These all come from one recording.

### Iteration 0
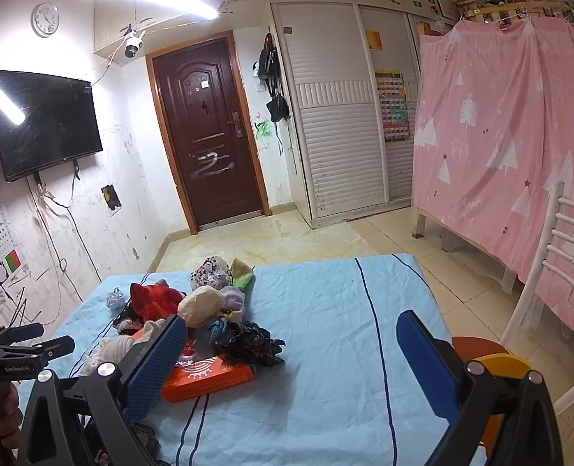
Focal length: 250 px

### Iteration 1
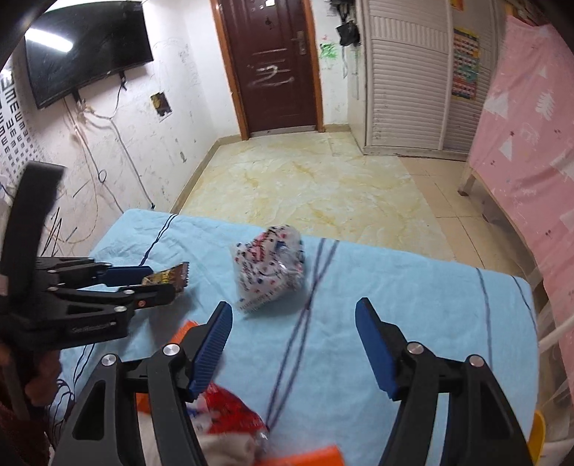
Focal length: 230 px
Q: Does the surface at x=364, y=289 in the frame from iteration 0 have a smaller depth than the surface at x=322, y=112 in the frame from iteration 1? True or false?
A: True

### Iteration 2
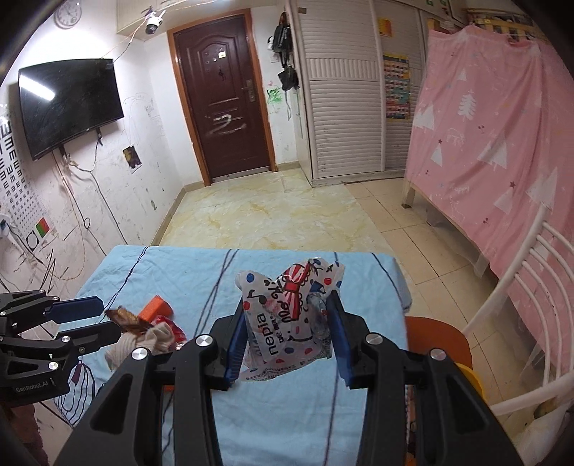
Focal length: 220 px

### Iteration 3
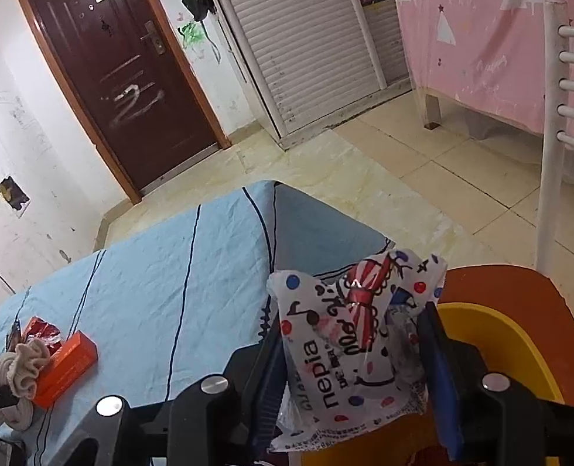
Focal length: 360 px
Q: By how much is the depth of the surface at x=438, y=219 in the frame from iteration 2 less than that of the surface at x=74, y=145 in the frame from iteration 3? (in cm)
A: 88.9 cm
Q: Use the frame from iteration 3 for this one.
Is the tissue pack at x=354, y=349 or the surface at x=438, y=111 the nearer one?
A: The tissue pack at x=354, y=349
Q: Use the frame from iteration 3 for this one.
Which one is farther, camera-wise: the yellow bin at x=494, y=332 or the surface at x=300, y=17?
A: The surface at x=300, y=17
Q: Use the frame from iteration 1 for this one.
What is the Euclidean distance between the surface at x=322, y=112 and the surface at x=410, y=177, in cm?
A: 114.1 cm
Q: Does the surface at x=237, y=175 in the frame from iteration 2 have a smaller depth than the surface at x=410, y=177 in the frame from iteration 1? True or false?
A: False
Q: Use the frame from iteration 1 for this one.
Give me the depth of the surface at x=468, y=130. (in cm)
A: 148.6 cm
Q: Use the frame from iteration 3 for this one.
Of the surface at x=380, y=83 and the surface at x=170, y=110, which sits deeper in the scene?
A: The surface at x=170, y=110
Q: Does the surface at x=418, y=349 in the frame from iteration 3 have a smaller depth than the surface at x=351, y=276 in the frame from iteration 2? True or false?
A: True
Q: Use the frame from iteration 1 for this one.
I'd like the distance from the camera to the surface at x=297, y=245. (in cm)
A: 19.1 cm
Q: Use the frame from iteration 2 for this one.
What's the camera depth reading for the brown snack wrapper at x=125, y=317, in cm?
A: 12.6 cm
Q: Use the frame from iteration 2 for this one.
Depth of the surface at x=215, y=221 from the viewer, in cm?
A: 185.1 cm
